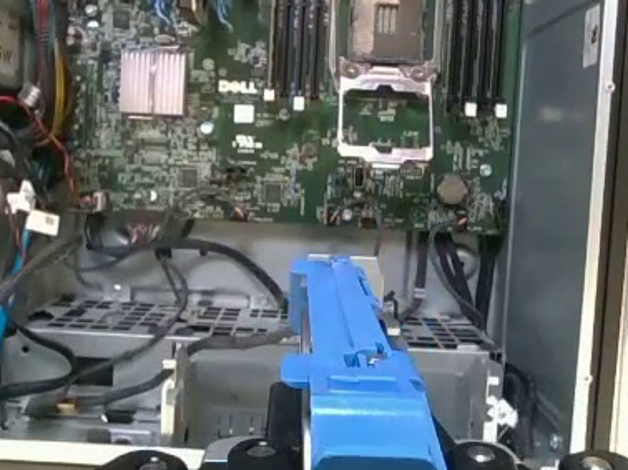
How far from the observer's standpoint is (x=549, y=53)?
0.394 metres

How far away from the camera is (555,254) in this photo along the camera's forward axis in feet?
1.197

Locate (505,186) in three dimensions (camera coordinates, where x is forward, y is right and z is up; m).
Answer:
(0.461, 0.135, 0.034)

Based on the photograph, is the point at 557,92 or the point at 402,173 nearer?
the point at 557,92

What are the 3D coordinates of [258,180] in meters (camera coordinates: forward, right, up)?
(0.455, -0.039, 0.039)

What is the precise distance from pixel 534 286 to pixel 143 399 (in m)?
0.244

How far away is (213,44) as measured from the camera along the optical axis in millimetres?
442

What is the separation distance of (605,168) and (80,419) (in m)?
0.311

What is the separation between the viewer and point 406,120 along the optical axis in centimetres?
45.2

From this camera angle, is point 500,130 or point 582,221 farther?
point 500,130

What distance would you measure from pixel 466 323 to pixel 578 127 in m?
0.178

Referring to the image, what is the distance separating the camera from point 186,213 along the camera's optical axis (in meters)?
0.456

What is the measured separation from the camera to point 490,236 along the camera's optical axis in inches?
18.74

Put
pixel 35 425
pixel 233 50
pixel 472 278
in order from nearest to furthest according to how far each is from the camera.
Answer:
pixel 35 425
pixel 233 50
pixel 472 278

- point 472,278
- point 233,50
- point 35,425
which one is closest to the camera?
point 35,425

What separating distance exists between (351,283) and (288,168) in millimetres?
272

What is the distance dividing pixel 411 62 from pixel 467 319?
189mm

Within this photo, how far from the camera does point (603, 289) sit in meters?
0.316

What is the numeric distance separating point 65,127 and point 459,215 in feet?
0.887

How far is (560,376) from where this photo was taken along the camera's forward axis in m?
0.350

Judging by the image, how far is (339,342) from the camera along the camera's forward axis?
14.7cm

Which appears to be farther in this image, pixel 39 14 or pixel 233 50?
pixel 233 50

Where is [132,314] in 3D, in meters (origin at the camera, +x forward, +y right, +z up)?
(0.431, -0.121, -0.053)
